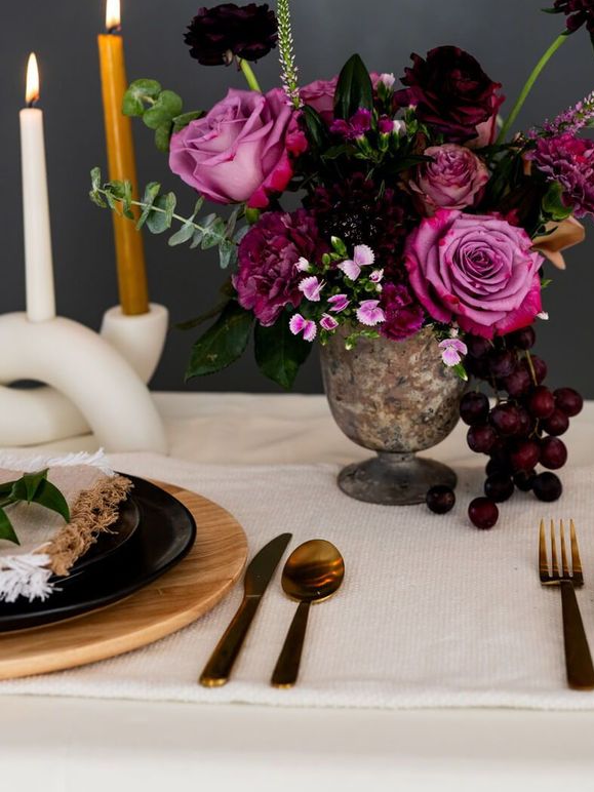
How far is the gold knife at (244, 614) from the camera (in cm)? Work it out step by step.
Edges: (276, 536), (209, 688)
True size across the view ≈ 9.5 cm
Size in pixels = √((276 − 209)² + (688 − 536)²) = 166 px
Focal length ≈ 1150 px
Depth = focal length × true size / size in pixels = 1150 × 9.5 / 166 = 65.8 cm
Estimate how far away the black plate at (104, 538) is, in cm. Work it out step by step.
Edges: (133, 499), (62, 583)
True size across the view ≈ 6.5 cm
Size in pixels = √((133 − 62)² + (583 − 499)²) = 110 px
Depth = focal length × true size / size in pixels = 1150 × 6.5 / 110 = 68.0 cm
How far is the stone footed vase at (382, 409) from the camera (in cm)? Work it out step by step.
Edges: (390, 339), (390, 506)
True size across the view ≈ 12.4 cm
Size in pixels = 506 − 339 = 167 px
Depth = focal length × true size / size in pixels = 1150 × 12.4 / 167 = 85.4 cm
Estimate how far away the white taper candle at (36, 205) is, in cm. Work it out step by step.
Edges: (31, 53), (41, 322)
True size across the view ≈ 23.1 cm
Size in pixels = √((41 − 31)² + (322 − 53)²) = 269 px
Depth = focal length × true size / size in pixels = 1150 × 23.1 / 269 = 98.8 cm
